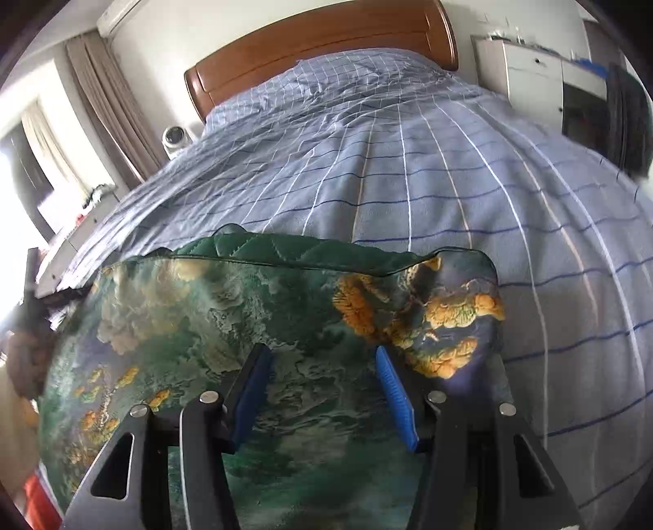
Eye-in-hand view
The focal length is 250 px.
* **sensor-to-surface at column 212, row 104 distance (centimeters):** 133.2
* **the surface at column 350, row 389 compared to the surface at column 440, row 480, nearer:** surface at column 440, row 480
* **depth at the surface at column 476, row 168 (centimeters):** 20.4
